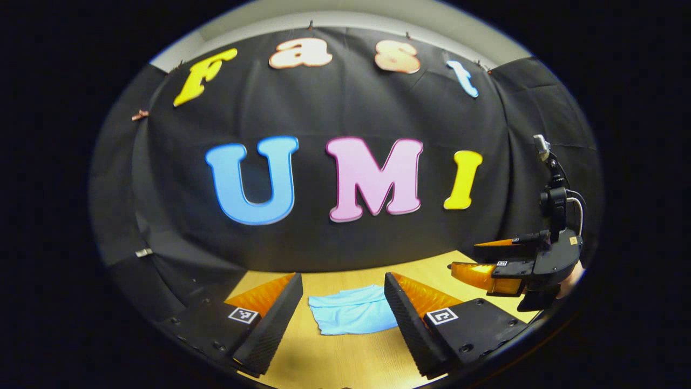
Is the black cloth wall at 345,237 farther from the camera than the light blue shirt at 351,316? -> Yes
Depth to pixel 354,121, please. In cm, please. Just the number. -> 54.2
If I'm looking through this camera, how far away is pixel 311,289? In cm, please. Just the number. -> 61.8
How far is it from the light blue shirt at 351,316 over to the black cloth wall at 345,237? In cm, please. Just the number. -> 34.9
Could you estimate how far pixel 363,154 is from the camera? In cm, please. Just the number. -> 57.2
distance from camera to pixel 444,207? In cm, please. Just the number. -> 71.0
